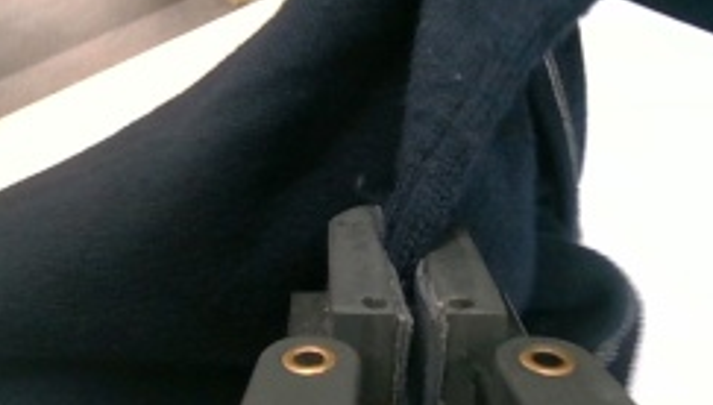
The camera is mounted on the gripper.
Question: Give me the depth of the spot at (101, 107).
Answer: 46.3 cm

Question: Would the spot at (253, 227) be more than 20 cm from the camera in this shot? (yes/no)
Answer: no

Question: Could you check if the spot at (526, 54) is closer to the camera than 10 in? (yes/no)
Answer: yes

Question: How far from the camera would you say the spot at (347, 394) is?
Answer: 6.7 cm

